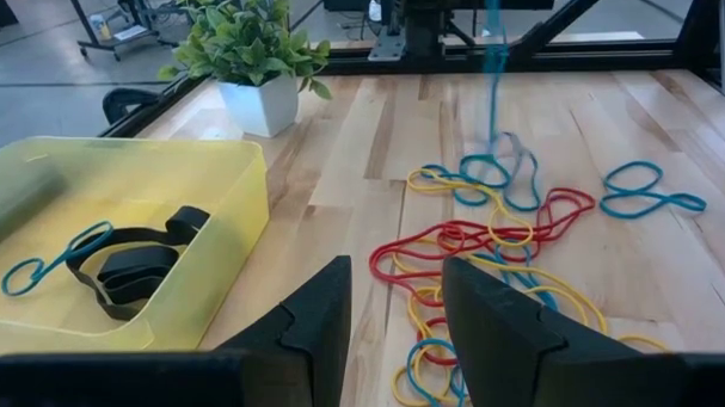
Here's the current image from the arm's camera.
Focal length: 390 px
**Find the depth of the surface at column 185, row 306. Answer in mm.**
228 mm, roughly.

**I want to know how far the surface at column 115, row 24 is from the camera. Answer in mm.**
The camera is 3507 mm from the surface at column 115, row 24.

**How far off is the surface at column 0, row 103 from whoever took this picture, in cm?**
It's 281.9 cm away.

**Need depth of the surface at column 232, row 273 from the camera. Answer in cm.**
28.3 cm.

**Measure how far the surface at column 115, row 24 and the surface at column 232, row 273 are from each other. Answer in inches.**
My estimate is 166.7 in.

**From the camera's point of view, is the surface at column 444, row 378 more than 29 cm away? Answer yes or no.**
no

